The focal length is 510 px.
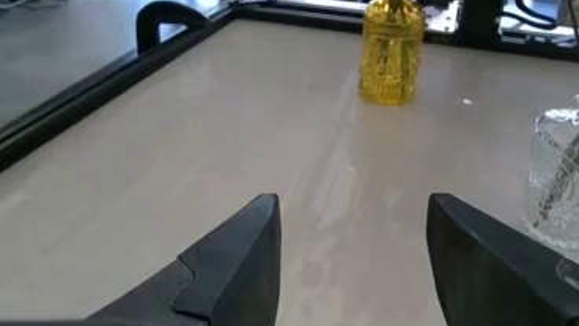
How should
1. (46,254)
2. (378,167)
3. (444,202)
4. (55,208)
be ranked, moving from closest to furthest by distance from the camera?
(444,202)
(46,254)
(55,208)
(378,167)

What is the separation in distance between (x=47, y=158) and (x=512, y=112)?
46.0cm

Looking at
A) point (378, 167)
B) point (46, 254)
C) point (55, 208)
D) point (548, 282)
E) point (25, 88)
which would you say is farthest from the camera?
point (25, 88)

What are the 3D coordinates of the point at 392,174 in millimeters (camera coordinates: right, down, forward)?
(88, 9, 430)

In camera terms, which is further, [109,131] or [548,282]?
[109,131]

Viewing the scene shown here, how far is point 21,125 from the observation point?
45.1cm

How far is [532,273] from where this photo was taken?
0.07 meters

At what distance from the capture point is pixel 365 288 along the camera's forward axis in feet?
1.04

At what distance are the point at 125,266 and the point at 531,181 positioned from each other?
28.1 centimetres

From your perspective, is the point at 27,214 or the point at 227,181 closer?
the point at 27,214

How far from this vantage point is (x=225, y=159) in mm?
443

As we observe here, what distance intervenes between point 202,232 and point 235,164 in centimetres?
9.0

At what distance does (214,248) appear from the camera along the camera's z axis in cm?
8.1

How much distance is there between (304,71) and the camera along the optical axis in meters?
0.62

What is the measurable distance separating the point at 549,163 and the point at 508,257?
29.5cm

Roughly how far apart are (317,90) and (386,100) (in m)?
0.08

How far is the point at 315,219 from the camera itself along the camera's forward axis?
0.38 meters

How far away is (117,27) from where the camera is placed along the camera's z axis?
358.3cm

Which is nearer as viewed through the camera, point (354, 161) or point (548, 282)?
point (548, 282)

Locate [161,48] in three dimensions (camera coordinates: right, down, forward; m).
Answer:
(-0.159, -0.144, 0.633)

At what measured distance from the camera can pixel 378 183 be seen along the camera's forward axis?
418 millimetres

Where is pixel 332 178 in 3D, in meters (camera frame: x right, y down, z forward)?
(0.036, 0.013, 0.424)

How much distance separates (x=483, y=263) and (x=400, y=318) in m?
0.24
